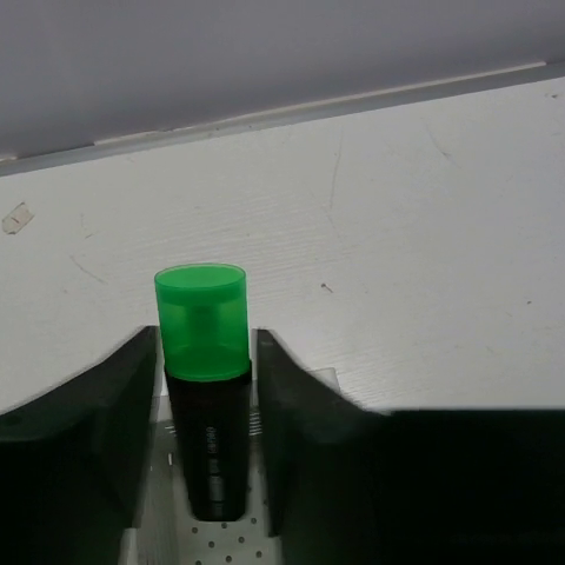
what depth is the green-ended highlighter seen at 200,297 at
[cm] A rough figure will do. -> about 12 centimetres
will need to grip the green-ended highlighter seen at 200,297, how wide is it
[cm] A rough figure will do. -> about 2 centimetres
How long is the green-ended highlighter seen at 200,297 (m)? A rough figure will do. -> about 0.08 metres
